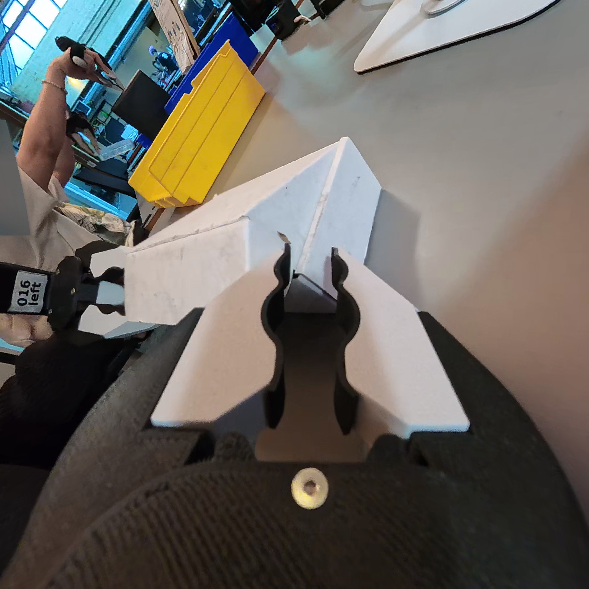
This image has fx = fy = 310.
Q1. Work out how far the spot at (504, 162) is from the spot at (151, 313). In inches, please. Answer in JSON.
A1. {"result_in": 9.2}

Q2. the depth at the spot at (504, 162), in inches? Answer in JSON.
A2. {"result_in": 6.3}

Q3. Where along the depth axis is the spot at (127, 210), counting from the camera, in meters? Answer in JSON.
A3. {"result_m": 3.804}

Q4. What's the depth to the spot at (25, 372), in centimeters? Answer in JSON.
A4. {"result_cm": 41.4}

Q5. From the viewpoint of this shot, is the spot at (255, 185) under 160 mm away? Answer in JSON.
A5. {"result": false}

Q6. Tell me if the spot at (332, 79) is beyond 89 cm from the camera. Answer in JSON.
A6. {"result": false}

